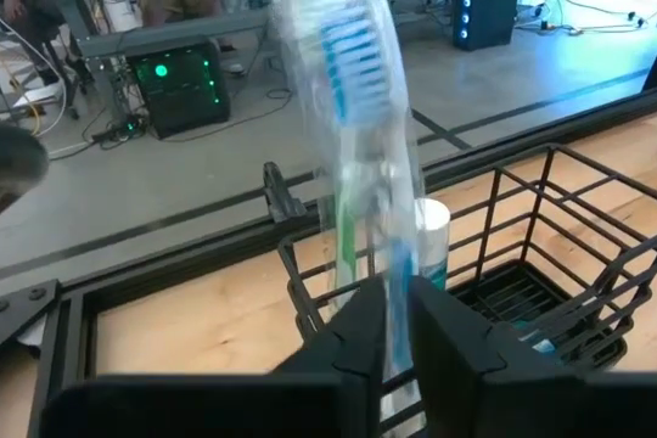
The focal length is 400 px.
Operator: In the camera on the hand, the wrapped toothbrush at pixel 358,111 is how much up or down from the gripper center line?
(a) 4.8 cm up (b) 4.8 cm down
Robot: (a) 4.8 cm up
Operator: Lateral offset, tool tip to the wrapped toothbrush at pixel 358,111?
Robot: 1.1 cm left.
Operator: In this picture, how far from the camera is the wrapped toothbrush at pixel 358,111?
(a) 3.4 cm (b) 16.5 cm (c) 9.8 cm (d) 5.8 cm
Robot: (c) 9.8 cm
